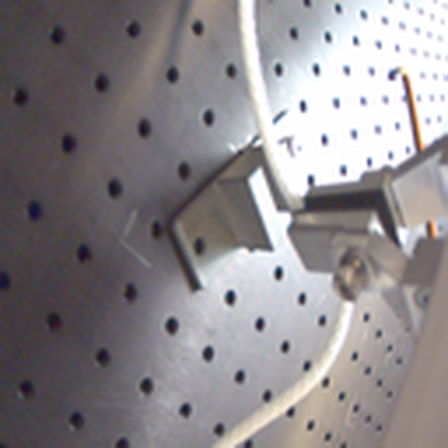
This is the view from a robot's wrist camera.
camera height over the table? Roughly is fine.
151 mm
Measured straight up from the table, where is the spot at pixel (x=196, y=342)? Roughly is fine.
0 mm
